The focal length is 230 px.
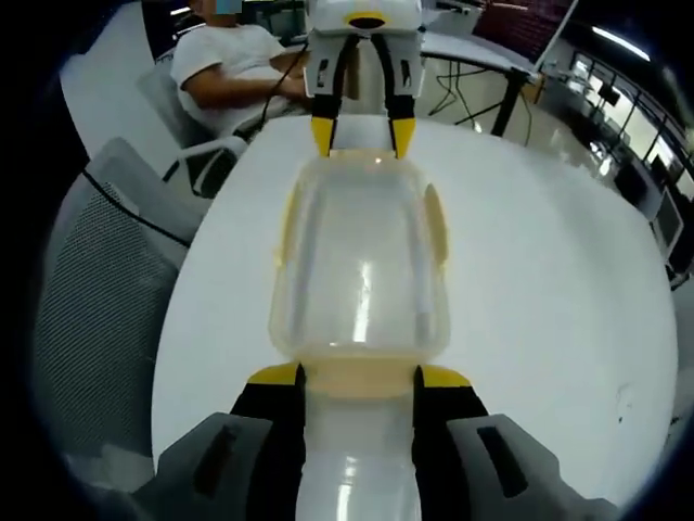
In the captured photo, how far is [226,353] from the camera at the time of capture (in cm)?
16.5

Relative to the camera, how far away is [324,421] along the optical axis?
0.464 ft

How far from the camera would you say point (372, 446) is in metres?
0.131

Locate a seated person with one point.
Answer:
(233,65)

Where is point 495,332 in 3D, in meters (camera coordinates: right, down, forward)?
(0.121, 0.059, 0.168)

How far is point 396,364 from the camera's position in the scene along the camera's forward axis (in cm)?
11.8

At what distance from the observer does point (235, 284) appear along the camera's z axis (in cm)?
19.5

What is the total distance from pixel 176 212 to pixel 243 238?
0.101m

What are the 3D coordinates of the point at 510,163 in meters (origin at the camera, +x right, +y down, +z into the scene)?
(0.246, -0.162, 0.281)

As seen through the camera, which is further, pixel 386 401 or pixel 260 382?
pixel 386 401

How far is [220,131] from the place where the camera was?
20.97 inches

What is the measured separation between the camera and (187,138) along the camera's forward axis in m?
0.509

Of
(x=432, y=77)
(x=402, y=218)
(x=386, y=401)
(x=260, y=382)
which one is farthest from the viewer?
(x=432, y=77)

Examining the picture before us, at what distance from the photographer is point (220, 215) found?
0.237m

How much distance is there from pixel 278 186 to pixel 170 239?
148mm

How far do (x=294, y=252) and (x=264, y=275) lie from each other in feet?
0.120

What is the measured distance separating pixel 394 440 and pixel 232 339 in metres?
0.155
